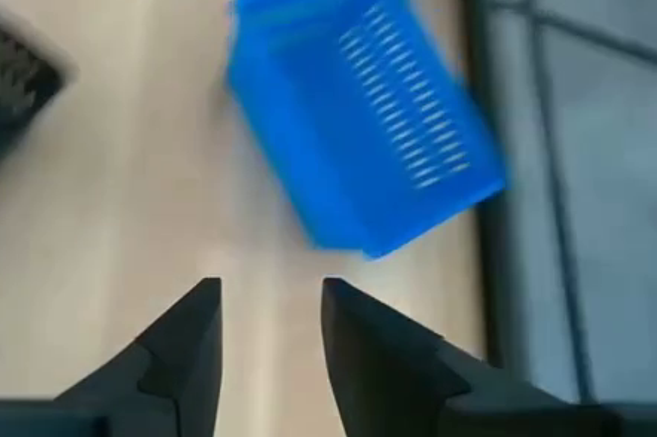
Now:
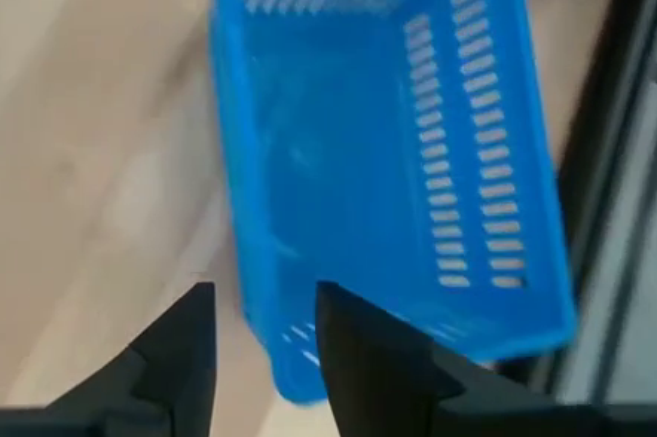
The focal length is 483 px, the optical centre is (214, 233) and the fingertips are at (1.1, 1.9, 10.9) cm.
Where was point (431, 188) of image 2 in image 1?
[392, 130]
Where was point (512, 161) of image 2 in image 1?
[436, 95]
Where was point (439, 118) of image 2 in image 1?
[382, 86]
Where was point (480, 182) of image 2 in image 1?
[422, 115]
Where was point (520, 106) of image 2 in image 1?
[429, 62]
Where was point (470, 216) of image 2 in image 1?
[423, 138]
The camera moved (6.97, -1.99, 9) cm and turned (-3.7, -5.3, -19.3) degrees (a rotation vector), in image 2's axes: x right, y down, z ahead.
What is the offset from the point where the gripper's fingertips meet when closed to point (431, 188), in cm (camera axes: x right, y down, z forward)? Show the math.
In image 1: (392, 130)
Lens distortion: small
Corrected for the turn = (392, 130) rotated by (3.7, 5.3, 19.3) degrees = (478, 169)
Shift in x = 478 - 431 = 47 px
Pixels from centre = 478 - 214 = 264 px
Depth = (focal length × move right - pixels from centre × move ahead) / shift = (483 × 6.97 - 264 × 9) / 47 = (3366.51 - 2376) / 47 = 990.51 / 47 = 21.1 cm
Right of the camera = (x - centre x) × depth / focal length = (431 - 214) × 21.1 / 483 = 9.5 cm
Down from the camera = (y - centre y) × depth / focal length = (188 - 233) × 21.1 / 483 = -2.0 cm
Offset = (right, down, depth) - fingertips = (9.5, -2.0, 21.1) - (1.1, 1.9, 10.9) = (8.4, -3.9, 10.2) cm
Would the fingertips close on that exact spot? no
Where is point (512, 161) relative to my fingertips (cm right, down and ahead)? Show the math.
In image 1: (436, 95)
Lens distortion: small, but the parallax is too slight for a reliable depth
Estimated depth ≈ 17.6 cm
Right of the camera ≈ 11.0 cm
Down from the camera ≈ -2.7 cm
Offset = (right, down, depth) - fingertips = (11.0, -2.7, 17.6) - (1.1, 1.9, 10.9) = (9.9, -4.6, 6.7) cm
Would the fingertips close on that exact spot? no
